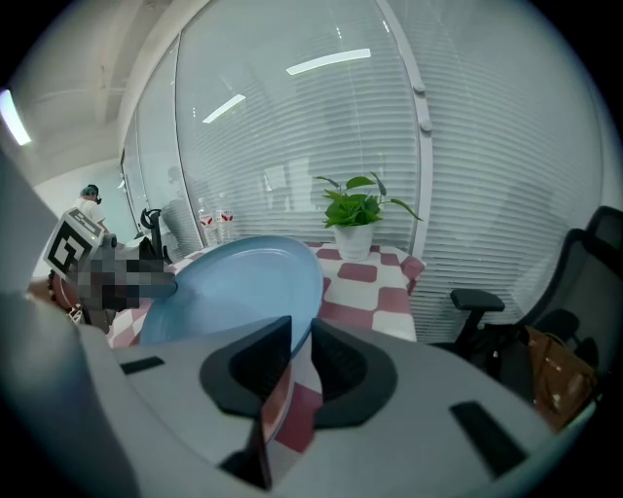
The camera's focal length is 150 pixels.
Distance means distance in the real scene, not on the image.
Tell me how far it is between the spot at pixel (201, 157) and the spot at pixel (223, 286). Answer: Estimated: 74.0 centimetres.
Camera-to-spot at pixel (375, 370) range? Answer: Somewhere near 4.4 centimetres.
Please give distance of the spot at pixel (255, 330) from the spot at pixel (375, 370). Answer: That's roughly 6.7 centimetres.
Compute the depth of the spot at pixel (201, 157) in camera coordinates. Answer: Somewhere near 56.9 centimetres.
